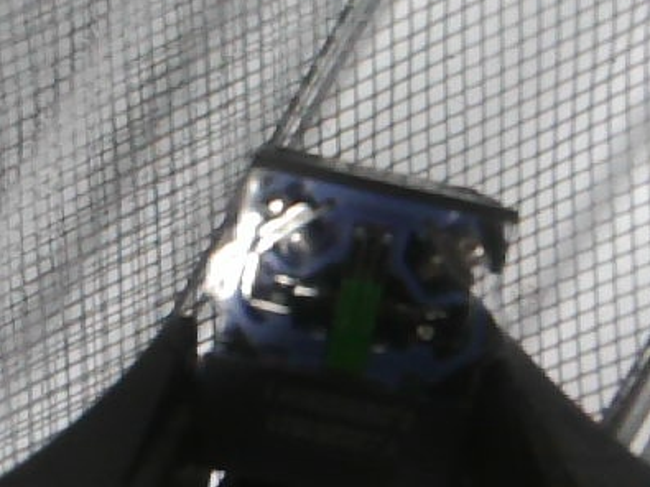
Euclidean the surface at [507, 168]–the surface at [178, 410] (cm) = 15.2
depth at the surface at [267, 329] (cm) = 10.9
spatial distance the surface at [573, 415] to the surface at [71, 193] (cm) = 17.5
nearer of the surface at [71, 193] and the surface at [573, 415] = surface at [573, 415]
